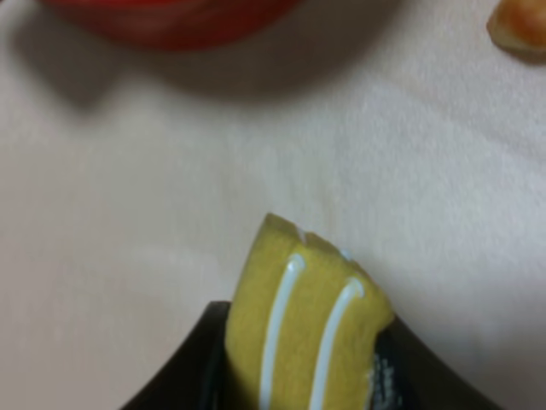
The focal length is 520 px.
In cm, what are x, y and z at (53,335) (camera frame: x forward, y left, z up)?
(19.7, 8.3, -4.9)

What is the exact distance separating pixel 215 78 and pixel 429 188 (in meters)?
0.088

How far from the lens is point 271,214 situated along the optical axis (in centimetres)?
18.0

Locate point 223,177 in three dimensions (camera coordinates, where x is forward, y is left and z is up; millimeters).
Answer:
(192, 19, 10)

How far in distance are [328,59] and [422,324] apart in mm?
104

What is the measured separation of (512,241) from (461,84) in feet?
0.199

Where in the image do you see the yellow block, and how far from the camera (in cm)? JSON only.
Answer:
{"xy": [298, 342], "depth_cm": 9.3}

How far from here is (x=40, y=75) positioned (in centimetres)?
18.8

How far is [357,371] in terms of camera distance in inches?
3.66

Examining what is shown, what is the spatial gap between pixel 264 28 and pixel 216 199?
6.3 centimetres

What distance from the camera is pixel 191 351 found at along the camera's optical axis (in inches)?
3.62

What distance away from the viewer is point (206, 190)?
0.630 feet

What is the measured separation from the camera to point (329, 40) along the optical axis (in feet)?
0.615

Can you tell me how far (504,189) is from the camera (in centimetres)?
19.3

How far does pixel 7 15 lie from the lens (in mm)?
186
